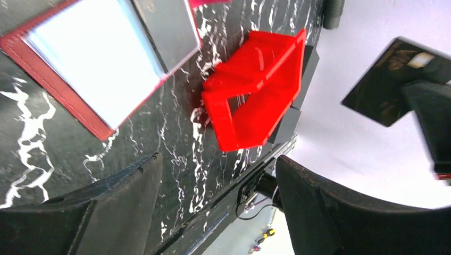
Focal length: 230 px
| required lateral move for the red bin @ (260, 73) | Right |
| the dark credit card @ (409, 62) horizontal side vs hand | Right |
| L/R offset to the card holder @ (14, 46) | 12.8 centimeters left |
